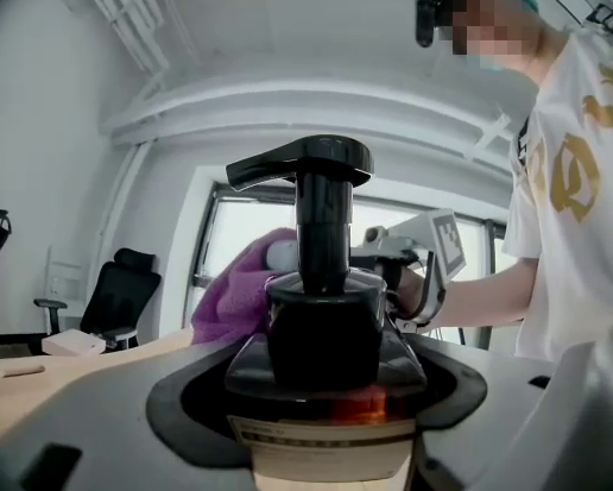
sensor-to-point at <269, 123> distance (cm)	104.8
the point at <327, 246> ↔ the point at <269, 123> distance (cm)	127.4
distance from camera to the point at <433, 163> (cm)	110.5
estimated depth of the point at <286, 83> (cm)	76.5
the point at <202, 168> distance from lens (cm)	132.0
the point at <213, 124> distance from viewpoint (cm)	106.0
